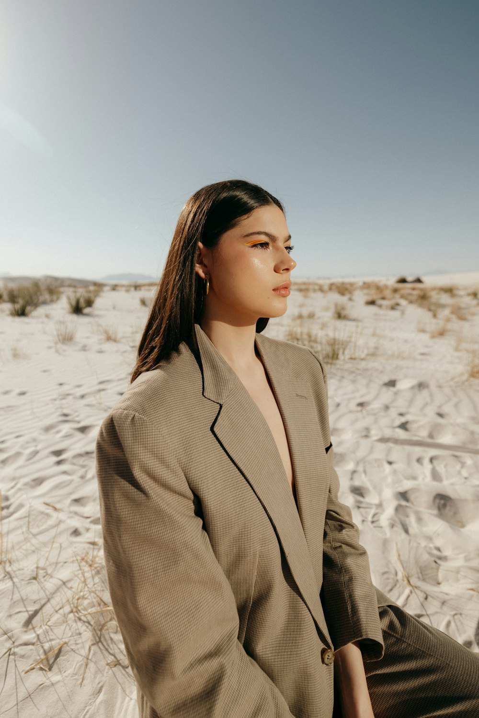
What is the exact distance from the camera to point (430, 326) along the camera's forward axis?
10219mm

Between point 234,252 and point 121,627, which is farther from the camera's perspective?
point 234,252

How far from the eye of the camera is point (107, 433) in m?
0.91

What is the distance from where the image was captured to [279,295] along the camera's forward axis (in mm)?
1244

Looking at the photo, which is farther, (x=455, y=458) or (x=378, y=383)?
(x=378, y=383)

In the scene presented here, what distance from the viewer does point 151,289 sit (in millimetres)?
26828

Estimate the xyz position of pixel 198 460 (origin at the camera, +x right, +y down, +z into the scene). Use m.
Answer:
(-0.10, 0.26, 0.97)

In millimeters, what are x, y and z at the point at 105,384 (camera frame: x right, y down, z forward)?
(-1840, 346, 5262)

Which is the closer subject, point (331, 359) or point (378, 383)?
point (378, 383)

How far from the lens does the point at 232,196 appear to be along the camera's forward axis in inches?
49.3

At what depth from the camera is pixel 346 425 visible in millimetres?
3994

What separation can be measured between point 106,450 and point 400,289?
2345cm

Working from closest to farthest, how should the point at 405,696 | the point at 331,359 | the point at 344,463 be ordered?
the point at 405,696 → the point at 344,463 → the point at 331,359

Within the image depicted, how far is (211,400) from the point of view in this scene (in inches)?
42.8

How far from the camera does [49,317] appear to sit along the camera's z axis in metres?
10.7

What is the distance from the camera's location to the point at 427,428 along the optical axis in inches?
152

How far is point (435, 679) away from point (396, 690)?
0.40ft

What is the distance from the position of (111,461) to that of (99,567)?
161cm

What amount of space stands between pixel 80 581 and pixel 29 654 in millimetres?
382

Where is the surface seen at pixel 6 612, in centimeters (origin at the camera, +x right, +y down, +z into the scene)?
(-113, 123, 186)

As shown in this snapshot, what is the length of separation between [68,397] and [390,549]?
154 inches

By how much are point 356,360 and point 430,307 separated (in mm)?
9163

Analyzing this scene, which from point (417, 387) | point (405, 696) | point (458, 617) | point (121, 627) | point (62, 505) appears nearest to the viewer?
point (121, 627)
